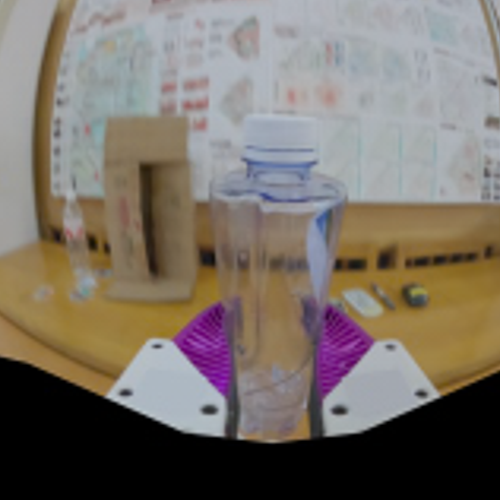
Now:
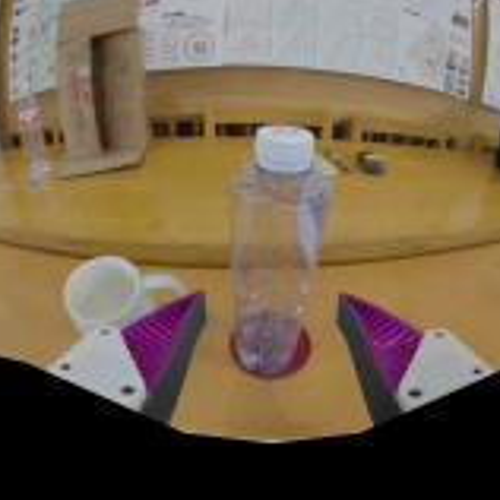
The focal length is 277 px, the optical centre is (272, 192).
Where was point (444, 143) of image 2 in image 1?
[483, 253]
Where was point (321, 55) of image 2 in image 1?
[365, 186]
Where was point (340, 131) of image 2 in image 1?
[384, 260]
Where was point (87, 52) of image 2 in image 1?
[136, 178]
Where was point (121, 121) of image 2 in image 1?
[171, 252]
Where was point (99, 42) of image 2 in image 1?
[148, 169]
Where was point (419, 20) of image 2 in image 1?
[456, 133]
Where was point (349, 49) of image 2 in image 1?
[392, 177]
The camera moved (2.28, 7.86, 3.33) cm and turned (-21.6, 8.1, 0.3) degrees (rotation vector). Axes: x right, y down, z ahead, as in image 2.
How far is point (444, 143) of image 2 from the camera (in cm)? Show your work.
Match in image 1: (483, 253)
Lens distortion: too large to triangulate
Depth by eye ~ 83.3 cm
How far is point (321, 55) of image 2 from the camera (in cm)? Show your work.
Match in image 1: (365, 186)
Lens distortion: too large to triangulate
Depth by eye ~ 68.5 cm
